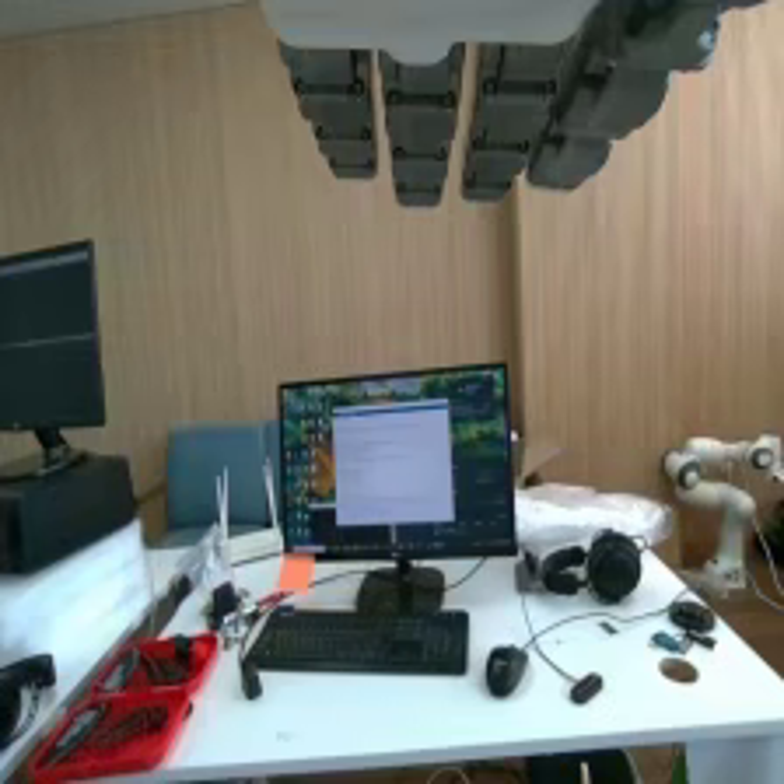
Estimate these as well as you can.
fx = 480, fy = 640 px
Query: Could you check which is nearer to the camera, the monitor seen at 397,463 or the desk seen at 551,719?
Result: The desk.
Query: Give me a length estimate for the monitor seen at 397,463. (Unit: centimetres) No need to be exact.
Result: 55 cm.
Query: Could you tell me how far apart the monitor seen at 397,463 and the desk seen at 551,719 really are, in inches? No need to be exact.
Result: 20 in.
